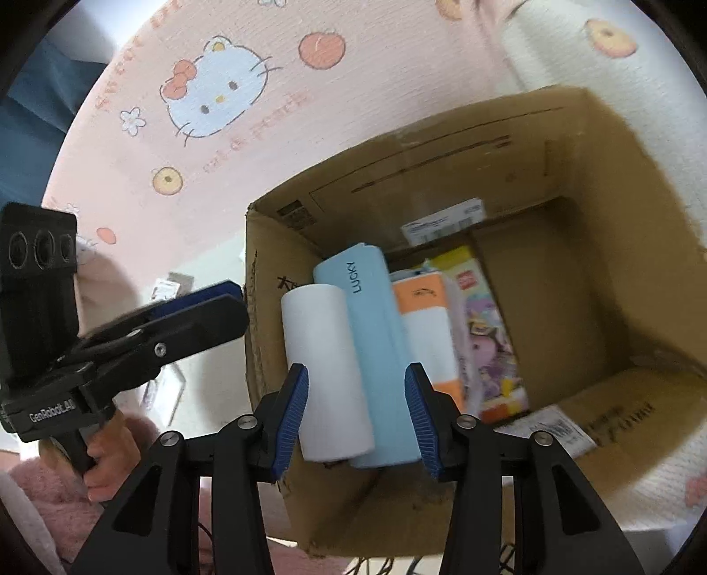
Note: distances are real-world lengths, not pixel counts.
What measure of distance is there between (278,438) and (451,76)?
0.471 meters

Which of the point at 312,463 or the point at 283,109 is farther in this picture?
the point at 283,109

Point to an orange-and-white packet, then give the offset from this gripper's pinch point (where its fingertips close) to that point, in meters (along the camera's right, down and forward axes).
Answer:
[424,318], offset (0.051, -0.021, 0.067)

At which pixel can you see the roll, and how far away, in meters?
(327, 372), 0.155 meters

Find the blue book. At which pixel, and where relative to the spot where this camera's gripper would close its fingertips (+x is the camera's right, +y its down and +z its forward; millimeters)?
(376, 331), offset (14, -14, 53)

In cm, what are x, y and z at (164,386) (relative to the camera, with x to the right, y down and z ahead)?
(-42.6, 19.9, 47.8)

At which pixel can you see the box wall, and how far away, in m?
(442,146), 0.161 m

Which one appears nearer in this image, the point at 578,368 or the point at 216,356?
the point at 578,368

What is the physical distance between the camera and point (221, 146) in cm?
36.5

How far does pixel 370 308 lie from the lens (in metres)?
0.189

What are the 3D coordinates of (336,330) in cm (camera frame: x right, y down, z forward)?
(-1.1, 2.0, 16.6)

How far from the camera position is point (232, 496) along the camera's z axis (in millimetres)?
49

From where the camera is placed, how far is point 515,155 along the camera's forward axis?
16.6 centimetres

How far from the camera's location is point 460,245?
0.970 ft

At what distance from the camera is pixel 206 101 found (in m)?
0.294

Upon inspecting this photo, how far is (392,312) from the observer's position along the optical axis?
187 mm

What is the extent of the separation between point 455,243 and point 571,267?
0.480ft

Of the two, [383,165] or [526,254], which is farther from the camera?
[526,254]

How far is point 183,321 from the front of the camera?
11.9 centimetres

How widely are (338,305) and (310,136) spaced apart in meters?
0.336

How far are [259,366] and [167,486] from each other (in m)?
0.099
